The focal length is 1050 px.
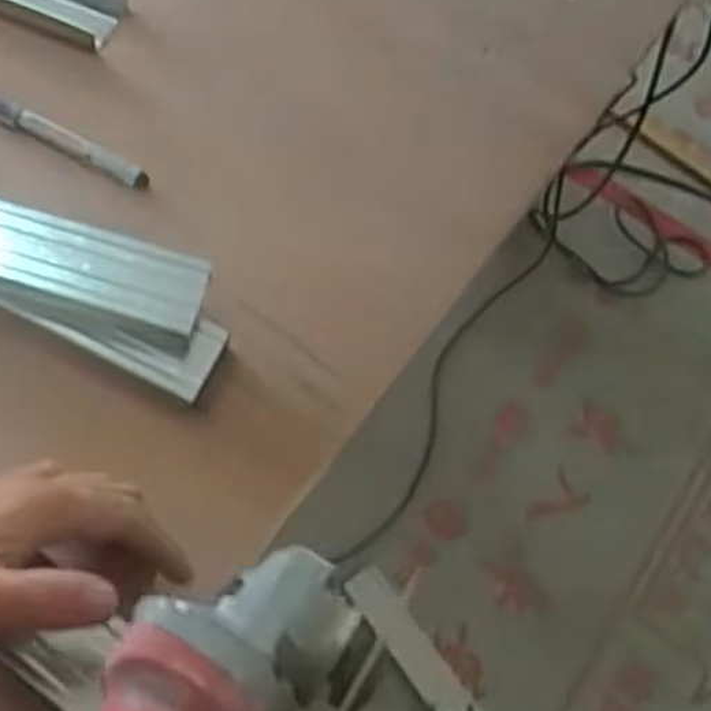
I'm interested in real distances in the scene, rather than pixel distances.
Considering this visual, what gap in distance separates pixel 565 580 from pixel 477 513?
12.8 cm

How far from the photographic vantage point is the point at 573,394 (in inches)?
58.63

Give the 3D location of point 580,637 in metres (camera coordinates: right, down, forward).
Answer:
(0.262, 0.331, 1.355)

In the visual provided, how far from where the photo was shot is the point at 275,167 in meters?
0.646

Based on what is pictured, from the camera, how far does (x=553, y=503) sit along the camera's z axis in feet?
4.661

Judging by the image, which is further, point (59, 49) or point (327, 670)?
point (59, 49)

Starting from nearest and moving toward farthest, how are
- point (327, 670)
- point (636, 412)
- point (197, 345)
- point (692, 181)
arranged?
point (327, 670) → point (197, 345) → point (636, 412) → point (692, 181)

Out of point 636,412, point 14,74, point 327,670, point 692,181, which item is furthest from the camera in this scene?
point 692,181

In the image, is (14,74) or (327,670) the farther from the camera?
(14,74)

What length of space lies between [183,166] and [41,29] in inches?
5.71

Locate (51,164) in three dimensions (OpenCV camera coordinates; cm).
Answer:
(-18.7, -11.7, 62.3)

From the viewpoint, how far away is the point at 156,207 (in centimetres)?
62.4

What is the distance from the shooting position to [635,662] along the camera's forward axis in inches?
53.46

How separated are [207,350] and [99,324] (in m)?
0.060

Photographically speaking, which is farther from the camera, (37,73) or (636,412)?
(636,412)

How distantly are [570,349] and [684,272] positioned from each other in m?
0.254

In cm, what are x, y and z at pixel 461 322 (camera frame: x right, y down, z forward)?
(14.0, -4.9, 146.4)

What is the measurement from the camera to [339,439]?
576 mm

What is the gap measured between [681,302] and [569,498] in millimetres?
380

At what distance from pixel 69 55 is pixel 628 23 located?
0.407m

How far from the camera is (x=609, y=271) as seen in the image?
1.599 meters

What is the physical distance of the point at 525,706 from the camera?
1.303 m

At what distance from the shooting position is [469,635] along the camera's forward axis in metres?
1.332
